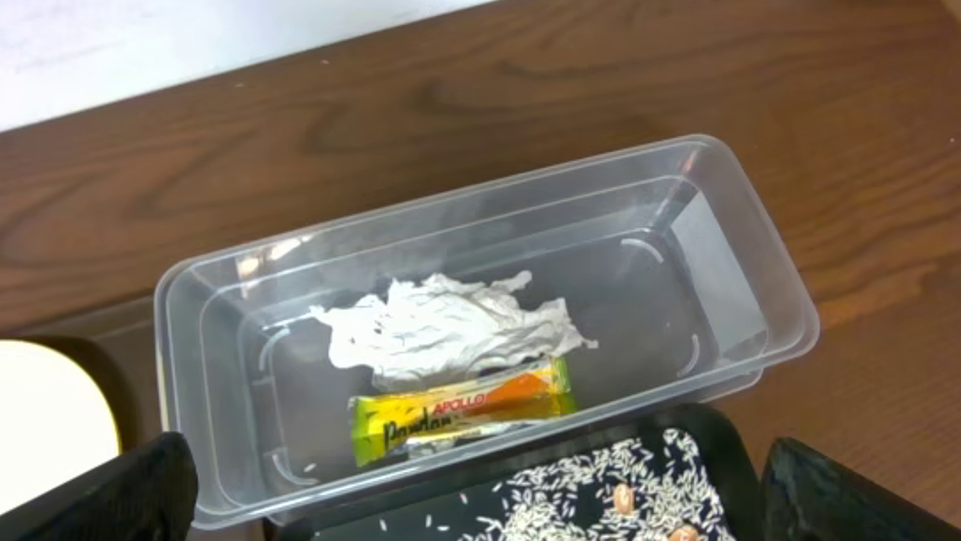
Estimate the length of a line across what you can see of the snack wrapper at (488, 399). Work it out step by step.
True span ≈ 13.3 cm
Endpoints: (351, 433), (567, 381)
Span in pixels = √((567 − 351)² + (433 − 381)²) = 222 px
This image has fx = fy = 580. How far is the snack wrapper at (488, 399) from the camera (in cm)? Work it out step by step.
Distance = focal length × true span / span in pixels = 580 × 13.3 / 222 = 34.7 cm
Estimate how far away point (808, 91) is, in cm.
46.4
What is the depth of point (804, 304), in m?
0.28
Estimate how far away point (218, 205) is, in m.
0.43
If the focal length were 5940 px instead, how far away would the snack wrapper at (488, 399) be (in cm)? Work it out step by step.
Distance = focal length × true span / span in pixels = 5940 × 13.3 / 222 = 355.9 cm
